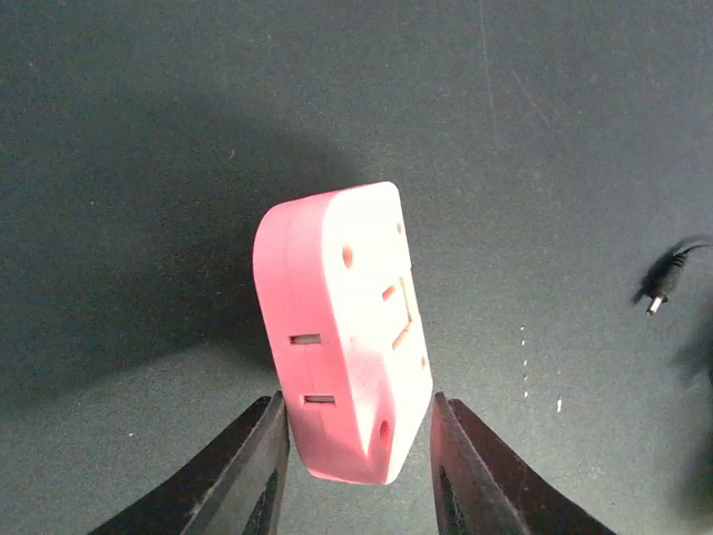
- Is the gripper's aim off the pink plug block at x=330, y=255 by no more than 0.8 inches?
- no
